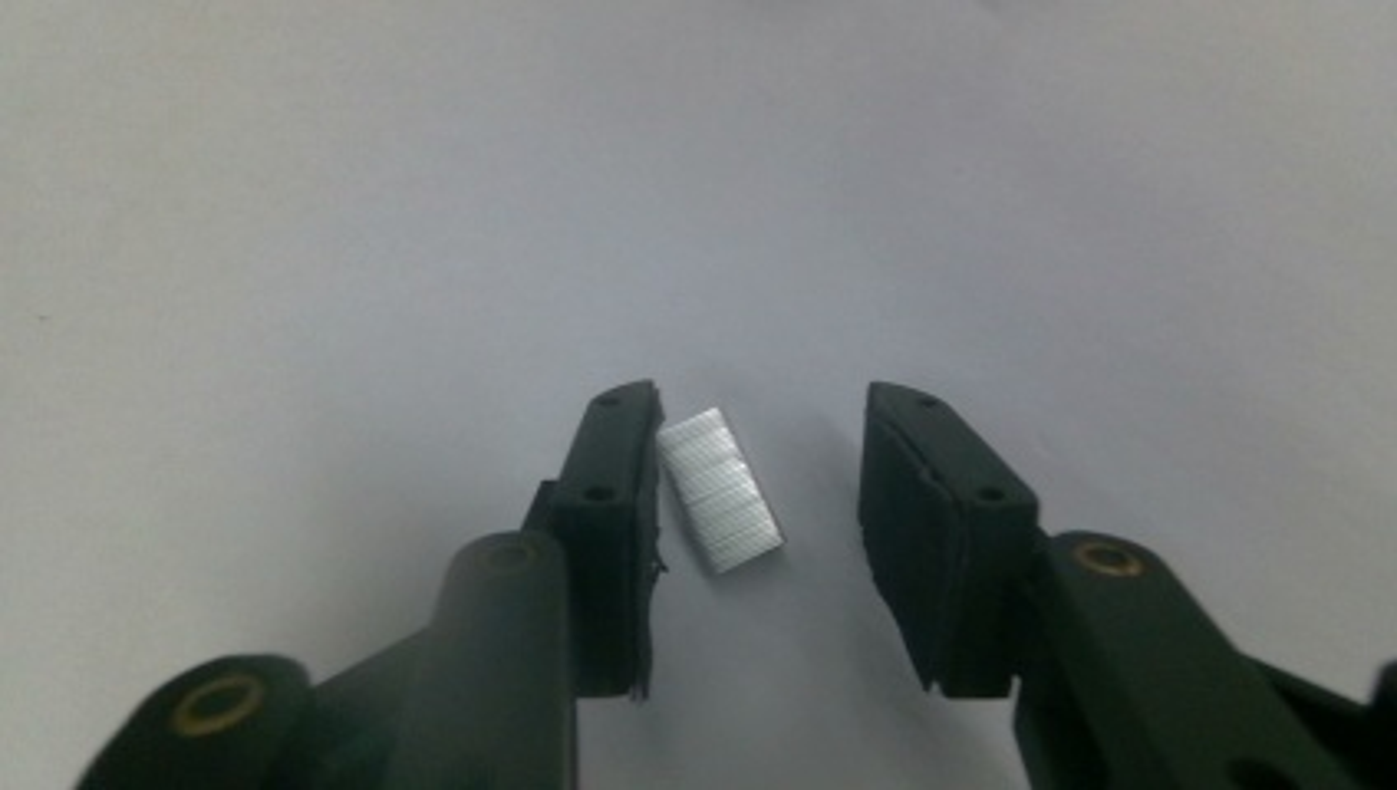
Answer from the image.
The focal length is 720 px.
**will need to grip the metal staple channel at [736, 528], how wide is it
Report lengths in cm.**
1.2 centimetres

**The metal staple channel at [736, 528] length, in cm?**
2.5 centimetres

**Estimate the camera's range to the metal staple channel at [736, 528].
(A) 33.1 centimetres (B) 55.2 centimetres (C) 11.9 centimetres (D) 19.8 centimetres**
C

